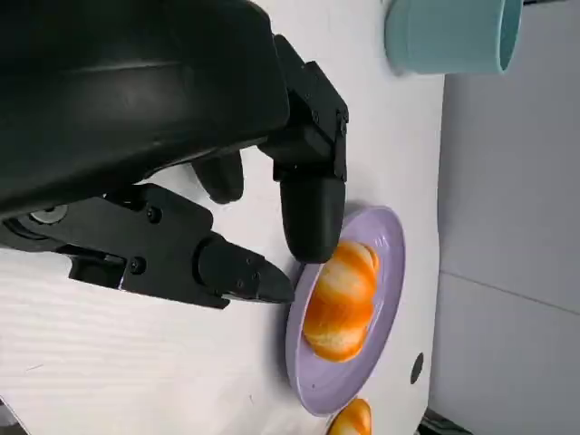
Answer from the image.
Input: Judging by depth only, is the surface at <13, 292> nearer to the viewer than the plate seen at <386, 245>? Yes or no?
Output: yes
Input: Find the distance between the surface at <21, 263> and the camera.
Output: approx. 139 mm
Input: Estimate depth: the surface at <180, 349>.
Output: approx. 209 mm
